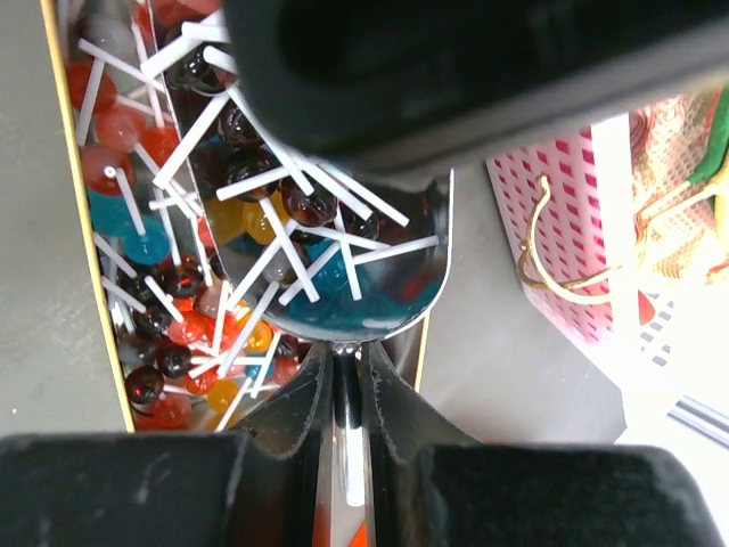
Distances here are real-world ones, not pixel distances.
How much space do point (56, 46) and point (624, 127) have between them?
17.0 cm

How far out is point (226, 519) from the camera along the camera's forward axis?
2.9 cm

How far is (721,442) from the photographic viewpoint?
568 mm

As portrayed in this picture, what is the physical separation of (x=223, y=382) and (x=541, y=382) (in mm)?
309

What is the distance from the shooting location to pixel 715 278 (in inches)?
10.64

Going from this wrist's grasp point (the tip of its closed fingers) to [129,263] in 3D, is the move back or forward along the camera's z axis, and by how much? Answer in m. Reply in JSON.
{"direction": "forward", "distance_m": 0.025}

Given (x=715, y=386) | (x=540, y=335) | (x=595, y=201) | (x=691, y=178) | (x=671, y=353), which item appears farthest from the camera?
(x=715, y=386)

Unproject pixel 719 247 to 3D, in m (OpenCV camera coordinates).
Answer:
(0.185, -0.015, 0.230)

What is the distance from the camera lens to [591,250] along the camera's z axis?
0.169m

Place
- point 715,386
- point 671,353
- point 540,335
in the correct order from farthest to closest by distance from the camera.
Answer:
point 715,386 → point 540,335 → point 671,353

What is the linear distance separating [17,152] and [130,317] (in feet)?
0.230

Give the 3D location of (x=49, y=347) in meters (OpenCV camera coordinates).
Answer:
(-0.117, 0.026, 0.164)

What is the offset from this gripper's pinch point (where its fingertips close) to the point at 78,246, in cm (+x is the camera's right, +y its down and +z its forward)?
(-9.7, -3.1, 0.7)

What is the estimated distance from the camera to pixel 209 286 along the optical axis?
7.39 inches

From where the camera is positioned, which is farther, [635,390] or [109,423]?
[635,390]

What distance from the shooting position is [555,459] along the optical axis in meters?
0.032

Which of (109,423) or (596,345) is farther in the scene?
(596,345)

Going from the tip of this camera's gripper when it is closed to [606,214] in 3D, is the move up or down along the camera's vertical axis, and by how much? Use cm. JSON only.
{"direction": "up", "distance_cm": 4.1}

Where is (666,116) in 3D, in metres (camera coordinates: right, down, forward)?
(0.122, -0.065, 0.178)

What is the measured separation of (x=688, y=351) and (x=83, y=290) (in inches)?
13.09

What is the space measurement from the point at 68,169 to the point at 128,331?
0.067 m

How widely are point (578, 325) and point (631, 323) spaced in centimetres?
7.0

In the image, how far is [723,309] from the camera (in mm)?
285

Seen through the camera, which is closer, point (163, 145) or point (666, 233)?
point (163, 145)

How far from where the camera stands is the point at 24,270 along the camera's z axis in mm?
149

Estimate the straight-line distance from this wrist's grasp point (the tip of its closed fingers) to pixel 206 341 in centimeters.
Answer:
7.8

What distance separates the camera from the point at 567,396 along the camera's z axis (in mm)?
452
